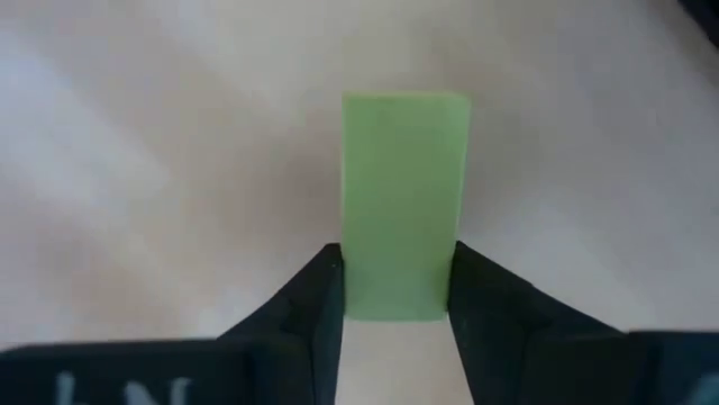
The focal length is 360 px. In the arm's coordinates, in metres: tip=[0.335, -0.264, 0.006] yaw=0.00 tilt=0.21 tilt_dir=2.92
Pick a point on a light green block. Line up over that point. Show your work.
Light green block: at (406, 192)
Going straight down, the gripper lands at: (393, 263)
Gap right in the image ≈ 0.003 m
Gap up in the image ≈ 0.025 m
Image right, in the arm's axes = (cos(yaw), sin(yaw)) = (cos(0.00), sin(0.00)) = (1.000, 0.000)
Image up, in the arm's axes = (-sin(yaw), cos(yaw)) = (0.000, 1.000)
Move = gap right × image right + gap up × image up = 0.003 × (1.000, 0.000) + 0.025 × (0.000, 1.000) = (0.003, 0.025) m
Goal = tip + move = (0.335, -0.264) + (0.003, 0.025) = (0.338, -0.239) m
Distance to move = √(0.003² + 0.025²) = 0.025 m
Lined up already (within 0.02 m)? 0.025 ≥ 0.02, so no
